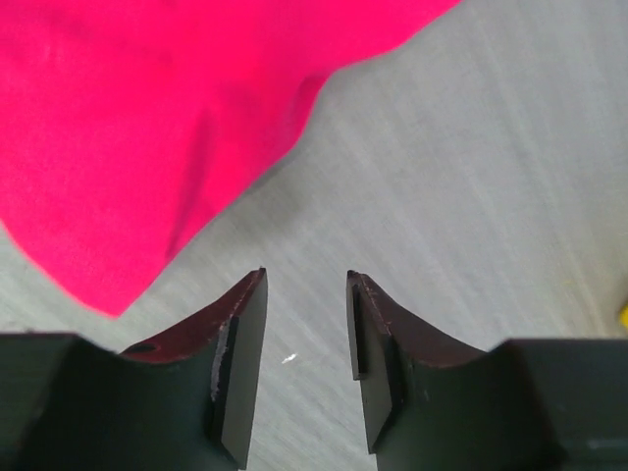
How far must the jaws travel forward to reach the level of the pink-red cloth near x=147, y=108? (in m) 0.065 meters along the approach axis.
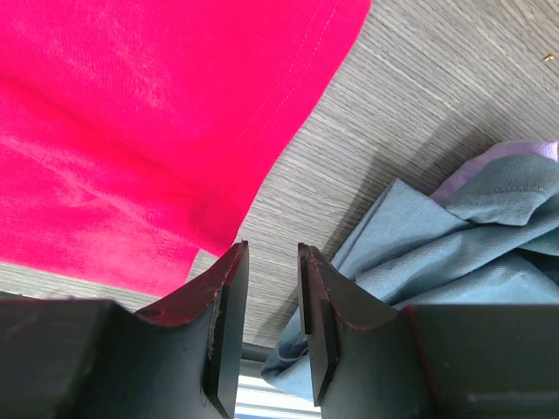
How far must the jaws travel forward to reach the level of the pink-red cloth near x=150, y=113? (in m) 0.043 meters along the approach axis.
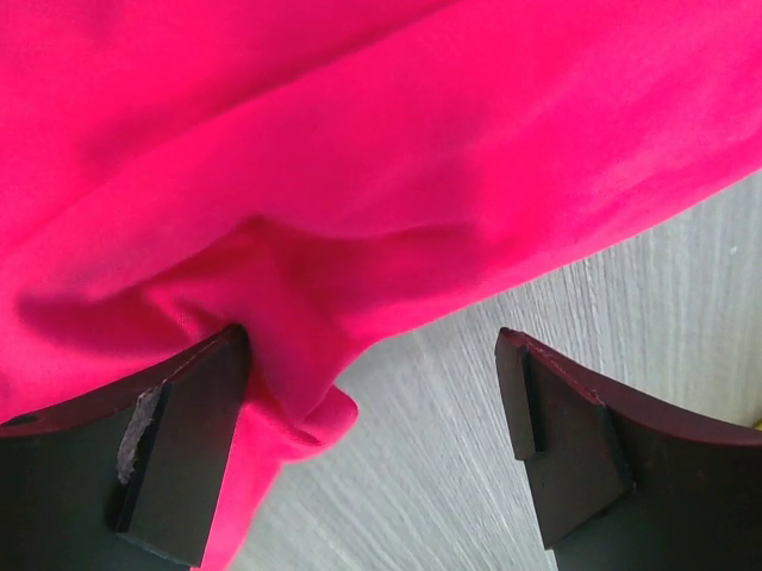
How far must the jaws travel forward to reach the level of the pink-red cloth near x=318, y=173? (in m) 0.029 meters along the approach axis.
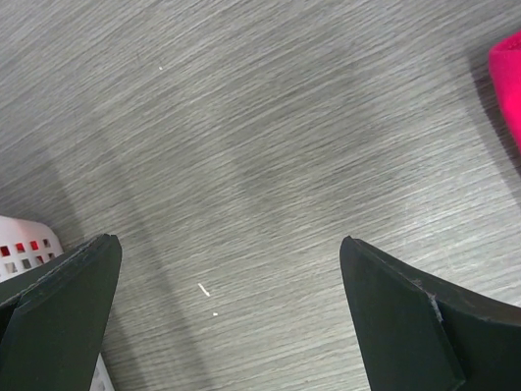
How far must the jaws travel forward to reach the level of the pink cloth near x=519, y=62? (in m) 0.062 meters along the approach axis.
